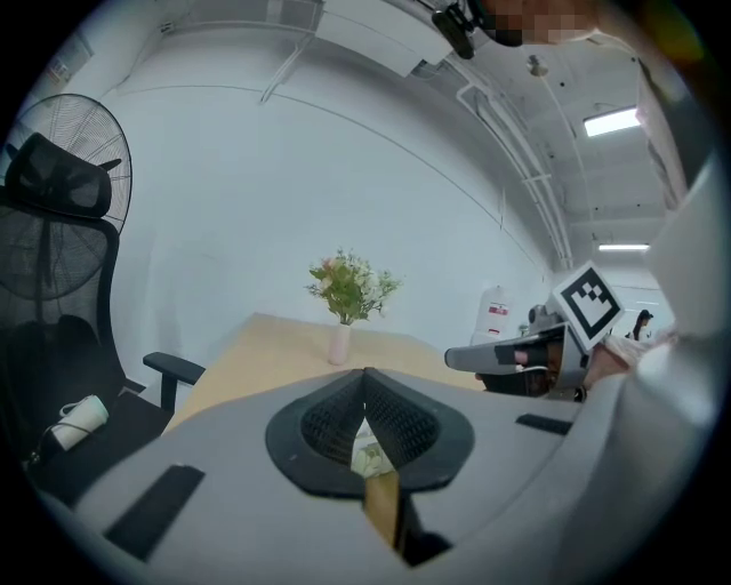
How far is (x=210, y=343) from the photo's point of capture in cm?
70.0

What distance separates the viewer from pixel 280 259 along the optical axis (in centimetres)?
83.0

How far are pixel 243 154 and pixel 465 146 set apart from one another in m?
2.093

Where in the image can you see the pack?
(369, 451)

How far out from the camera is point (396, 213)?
1.093 m

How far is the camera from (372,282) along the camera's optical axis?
1.505ft

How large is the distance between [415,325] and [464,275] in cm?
68.8

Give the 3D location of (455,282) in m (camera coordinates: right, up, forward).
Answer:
(0.776, 0.055, 1.371)

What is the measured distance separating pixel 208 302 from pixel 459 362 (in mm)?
1034

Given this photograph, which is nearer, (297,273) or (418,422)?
(418,422)

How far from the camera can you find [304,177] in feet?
2.756

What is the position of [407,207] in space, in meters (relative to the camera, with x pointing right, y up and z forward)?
(0.300, 0.576, 1.124)

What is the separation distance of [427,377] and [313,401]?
55.6cm

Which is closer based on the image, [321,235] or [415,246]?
[321,235]

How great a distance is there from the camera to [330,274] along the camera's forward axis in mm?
465

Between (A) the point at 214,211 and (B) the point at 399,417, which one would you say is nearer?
(B) the point at 399,417

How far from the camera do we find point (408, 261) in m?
1.150

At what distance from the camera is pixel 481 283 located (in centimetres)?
156.1
